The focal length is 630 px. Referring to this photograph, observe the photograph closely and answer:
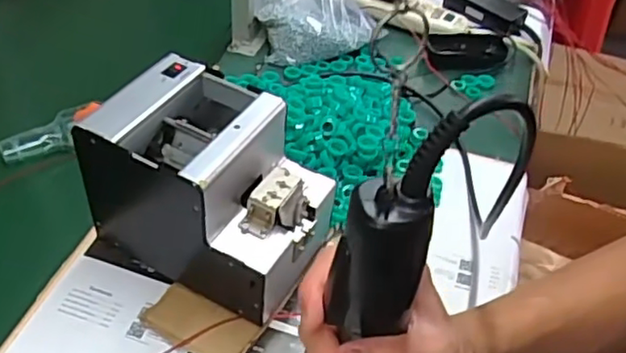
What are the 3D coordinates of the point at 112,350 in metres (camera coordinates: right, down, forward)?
(-0.167, 0.145, 0.520)

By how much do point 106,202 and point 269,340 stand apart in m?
0.19

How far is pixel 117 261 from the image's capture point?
0.59m

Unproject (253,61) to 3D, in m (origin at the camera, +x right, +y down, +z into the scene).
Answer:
(-0.079, -0.153, 0.845)

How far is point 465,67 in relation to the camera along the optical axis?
0.87 meters

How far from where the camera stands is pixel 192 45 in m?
1.95

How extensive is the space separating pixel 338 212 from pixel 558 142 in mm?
607

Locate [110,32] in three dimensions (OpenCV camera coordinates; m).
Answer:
(-0.525, -0.374, 1.640)

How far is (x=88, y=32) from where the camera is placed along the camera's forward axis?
156.6 cm

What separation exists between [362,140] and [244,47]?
0.26m

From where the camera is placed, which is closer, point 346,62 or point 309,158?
point 309,158

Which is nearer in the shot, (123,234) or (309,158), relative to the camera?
(123,234)

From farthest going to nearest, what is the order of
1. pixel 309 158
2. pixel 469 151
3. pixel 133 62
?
1. pixel 133 62
2. pixel 469 151
3. pixel 309 158

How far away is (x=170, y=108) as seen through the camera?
53.7 cm

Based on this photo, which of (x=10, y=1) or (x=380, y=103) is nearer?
(x=380, y=103)

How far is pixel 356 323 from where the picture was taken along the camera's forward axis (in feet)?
1.02

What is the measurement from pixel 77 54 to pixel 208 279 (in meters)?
1.20

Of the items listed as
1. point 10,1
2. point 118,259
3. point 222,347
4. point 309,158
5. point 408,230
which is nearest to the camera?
point 408,230

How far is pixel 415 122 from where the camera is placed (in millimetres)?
751

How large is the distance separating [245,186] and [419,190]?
29.5cm

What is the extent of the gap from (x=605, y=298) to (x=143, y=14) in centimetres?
152.1

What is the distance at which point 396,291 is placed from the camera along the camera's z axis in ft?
0.99

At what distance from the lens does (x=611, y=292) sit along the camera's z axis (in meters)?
0.44
